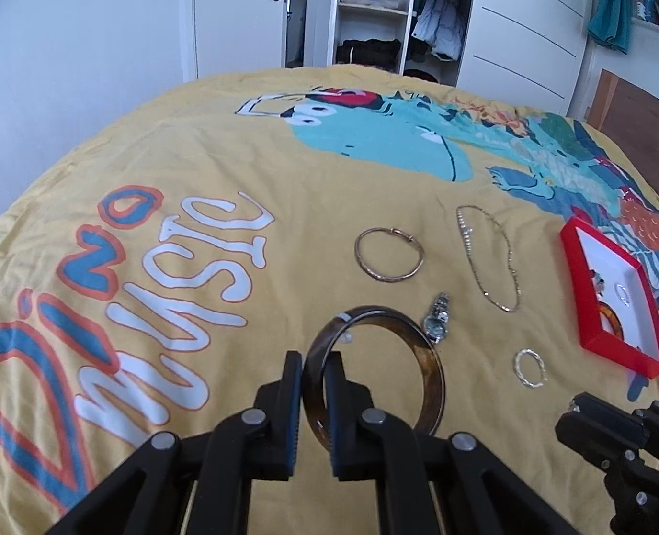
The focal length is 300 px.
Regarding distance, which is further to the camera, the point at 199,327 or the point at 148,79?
the point at 148,79

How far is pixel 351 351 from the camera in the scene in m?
0.211

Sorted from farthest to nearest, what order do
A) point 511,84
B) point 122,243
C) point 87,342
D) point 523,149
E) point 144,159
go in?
point 511,84, point 523,149, point 144,159, point 122,243, point 87,342

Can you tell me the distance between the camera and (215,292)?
0.228m

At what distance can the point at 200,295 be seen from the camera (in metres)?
0.223

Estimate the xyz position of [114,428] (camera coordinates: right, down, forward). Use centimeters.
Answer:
(-13.9, 10.4, 13.2)

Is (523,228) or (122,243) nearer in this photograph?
(122,243)

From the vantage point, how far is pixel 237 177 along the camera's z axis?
34.5 cm

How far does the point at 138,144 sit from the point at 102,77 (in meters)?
1.322

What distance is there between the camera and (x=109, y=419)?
0.442 feet

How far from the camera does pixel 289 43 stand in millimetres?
1374

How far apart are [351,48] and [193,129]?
4.262 ft

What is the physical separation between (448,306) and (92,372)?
0.993 feet

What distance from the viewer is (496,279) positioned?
279mm

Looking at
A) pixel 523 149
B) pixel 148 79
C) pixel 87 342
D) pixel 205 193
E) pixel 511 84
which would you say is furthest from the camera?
pixel 148 79

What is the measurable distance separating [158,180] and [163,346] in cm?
25.6

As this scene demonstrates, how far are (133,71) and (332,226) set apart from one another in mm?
1901

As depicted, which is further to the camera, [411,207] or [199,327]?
[411,207]

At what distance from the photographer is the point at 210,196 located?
31.4cm

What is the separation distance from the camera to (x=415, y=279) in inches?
10.70

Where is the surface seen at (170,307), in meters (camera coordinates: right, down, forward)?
(-0.126, 0.031, 0.208)

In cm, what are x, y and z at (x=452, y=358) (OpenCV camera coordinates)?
(10.0, 7.2, 21.6)

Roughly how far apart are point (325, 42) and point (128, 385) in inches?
61.99
